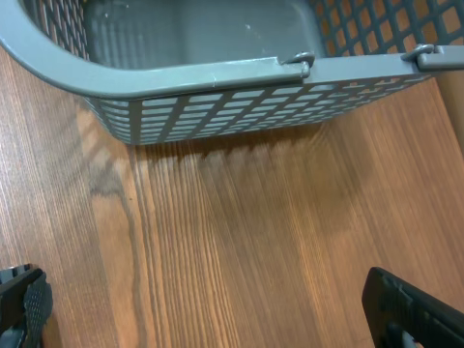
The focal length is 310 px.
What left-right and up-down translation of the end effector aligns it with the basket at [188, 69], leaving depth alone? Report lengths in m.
left 0.010, up 0.048
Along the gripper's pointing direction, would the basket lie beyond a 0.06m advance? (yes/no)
yes
